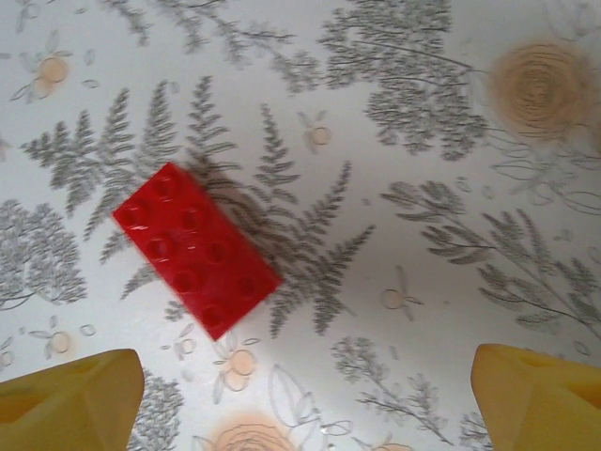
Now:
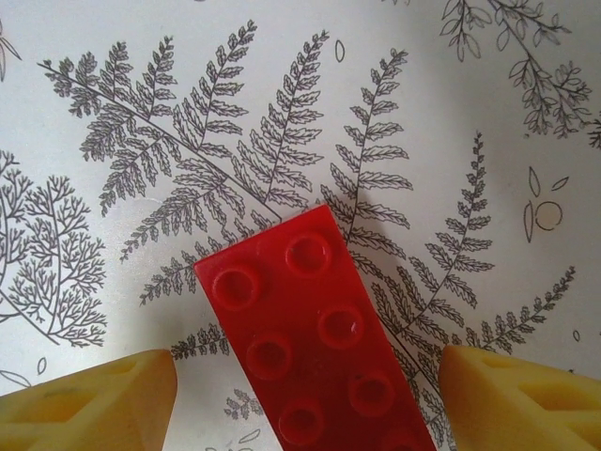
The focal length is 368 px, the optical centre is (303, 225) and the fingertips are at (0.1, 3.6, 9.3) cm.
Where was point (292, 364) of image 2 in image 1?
[169, 248]
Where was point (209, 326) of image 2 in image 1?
[144, 265]
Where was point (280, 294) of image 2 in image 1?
[156, 213]
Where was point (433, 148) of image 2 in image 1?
[241, 120]
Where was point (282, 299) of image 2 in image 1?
[157, 215]
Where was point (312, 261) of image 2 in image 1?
[167, 191]
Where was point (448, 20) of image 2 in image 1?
[226, 52]
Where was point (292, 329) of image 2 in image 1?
[166, 230]
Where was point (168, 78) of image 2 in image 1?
[89, 131]
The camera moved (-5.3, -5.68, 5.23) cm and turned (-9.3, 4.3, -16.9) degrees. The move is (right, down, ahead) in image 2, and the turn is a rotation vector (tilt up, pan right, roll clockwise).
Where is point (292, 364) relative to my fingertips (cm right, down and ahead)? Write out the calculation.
In image 1: (169, 248)
Lens distortion: small
With the camera's turn undone = (169, 248) rotated by (9.3, -4.3, 16.9) degrees = (143, 143)
Disparity in y = 143 - 364 = -221 px
Pixels from centre = 143 - 225 = -82 px
Depth = (focal length × move down - pixels from centre × move ahead) / disparity = (368 × (-5.68) - (-82) × 5.23) / (-221) = (-2090.24 - (-428.86)) / (-221) = -1661.38 / (-221) = 7.5 cm
Right of the camera = (x - centre x) × depth / focal length = (292 - 303) × 7.5 / 368 = -0.2 cm
Down from the camera = (y - centre y) × depth / focal length = (364 - 225) × 7.5 / 368 = 2.8 cm
From the fingertips = (right, down, depth) - fingertips = (-0.2, 2.8, 7.5) - (0.1, 3.6, 9.3) = (-0.3, -0.8, -1.8) cm
Is that point where the fingertips would close? maybe
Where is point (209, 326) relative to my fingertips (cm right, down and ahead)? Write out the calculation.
In image 1: (144, 265)
Lens distortion: small
With the camera's turn undone = (144, 265) rotated by (9.3, -4.3, 16.9) degrees = (113, 152)
Disparity in y = 152 - 326 = -174 px
Pixels from centre = 152 - 225 = -73 px
Depth = (focal length × move down - pixels from centre × move ahead) / disparity = (368 × (-5.68) - (-73) × 5.23) / (-174) = (-2090.24 - (-381.79)) / (-174) = -1708.45 / (-174) = 9.8 cm
Right of the camera = (x - centre x) × depth / focal length = (209 - 303) × 9.8 / 368 = -2.5 cm
Down from the camera = (y - centre y) × depth / focal length = (326 - 225) × 9.8 / 368 = 2.7 cm
From the fingertips = (right, down, depth) - fingertips = (-2.5, 2.7, 9.8) - (0.1, 3.6, 9.3) = (-2.6, -0.9, 0.5) cm
Is that point where the fingertips would close? maybe
